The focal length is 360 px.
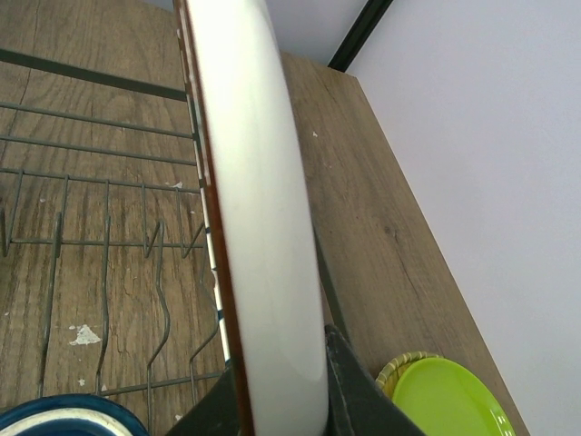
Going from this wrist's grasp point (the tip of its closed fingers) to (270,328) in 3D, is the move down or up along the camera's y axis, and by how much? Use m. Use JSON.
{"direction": "up", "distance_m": 0.018}

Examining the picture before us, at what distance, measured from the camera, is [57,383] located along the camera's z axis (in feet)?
0.753

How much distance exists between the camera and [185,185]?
1.212 feet

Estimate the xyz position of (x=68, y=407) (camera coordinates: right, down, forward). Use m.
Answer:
(-0.089, 0.076, 0.141)

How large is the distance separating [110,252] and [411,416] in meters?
0.301

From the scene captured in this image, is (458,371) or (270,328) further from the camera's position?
(458,371)

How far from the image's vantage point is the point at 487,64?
0.481 meters

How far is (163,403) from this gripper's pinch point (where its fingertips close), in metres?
0.205

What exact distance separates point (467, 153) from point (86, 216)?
18.78 inches

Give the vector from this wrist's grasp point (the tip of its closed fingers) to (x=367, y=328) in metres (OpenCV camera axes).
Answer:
(0.081, 0.082, 0.278)

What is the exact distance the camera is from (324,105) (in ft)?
1.962

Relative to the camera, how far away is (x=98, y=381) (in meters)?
0.237

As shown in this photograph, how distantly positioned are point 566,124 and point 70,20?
59.7cm

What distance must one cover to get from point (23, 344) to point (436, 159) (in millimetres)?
537

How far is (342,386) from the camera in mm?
62

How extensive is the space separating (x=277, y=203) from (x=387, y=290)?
394mm

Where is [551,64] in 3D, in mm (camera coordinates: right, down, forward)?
(309, -180, 413)

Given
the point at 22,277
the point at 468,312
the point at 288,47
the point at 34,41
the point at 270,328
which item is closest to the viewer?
the point at 270,328

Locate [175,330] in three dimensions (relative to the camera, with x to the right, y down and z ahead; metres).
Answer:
(-0.091, 0.090, 0.283)

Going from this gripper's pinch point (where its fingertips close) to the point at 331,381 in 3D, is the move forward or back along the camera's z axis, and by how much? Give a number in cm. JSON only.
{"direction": "back", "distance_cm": 3.1}

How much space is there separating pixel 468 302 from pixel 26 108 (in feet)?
1.814

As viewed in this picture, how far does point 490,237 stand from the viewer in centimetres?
45.9

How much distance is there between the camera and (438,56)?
553 mm

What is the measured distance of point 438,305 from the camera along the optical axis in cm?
44.6

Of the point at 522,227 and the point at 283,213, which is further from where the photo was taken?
the point at 522,227

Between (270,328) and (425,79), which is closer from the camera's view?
(270,328)

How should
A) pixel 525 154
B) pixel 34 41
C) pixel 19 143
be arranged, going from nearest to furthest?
pixel 19 143
pixel 34 41
pixel 525 154
